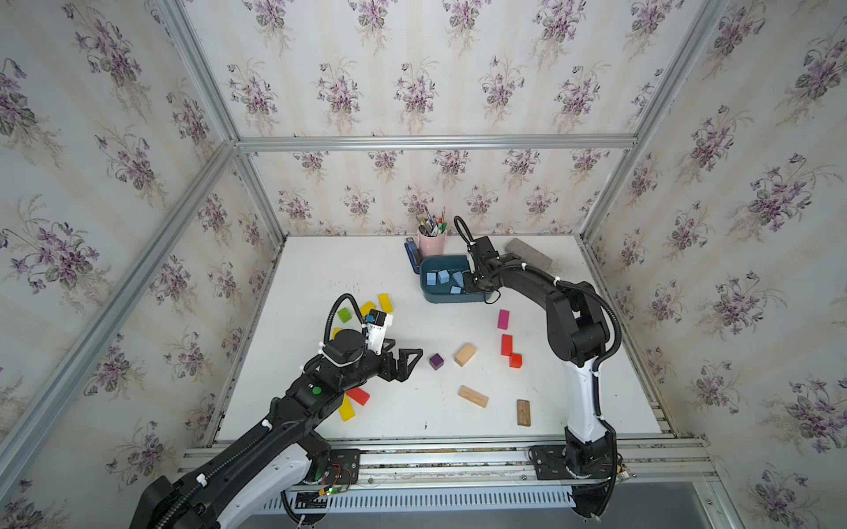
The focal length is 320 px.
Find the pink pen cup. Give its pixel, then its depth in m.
(428, 246), 1.132 m
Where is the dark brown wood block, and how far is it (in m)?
(523, 406), 0.826 m
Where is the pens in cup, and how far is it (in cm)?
(431, 227), 112.5 cm
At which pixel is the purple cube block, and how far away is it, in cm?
(436, 361), 89.0 cm
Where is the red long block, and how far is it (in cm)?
(506, 339), 95.4 cm
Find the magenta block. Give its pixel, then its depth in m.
(503, 316), 0.999 m
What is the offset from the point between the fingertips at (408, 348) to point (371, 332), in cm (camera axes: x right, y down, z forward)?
-7.4, -5.5, -8.1
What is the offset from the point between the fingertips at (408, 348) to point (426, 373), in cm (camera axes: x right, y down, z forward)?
4.5, 10.4, 13.3
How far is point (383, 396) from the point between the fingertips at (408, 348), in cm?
18.4
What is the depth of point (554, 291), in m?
0.602
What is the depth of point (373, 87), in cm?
87.6
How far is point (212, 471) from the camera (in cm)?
43.5
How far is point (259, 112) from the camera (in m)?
0.906
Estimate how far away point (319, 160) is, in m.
1.030
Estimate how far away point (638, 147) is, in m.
0.969
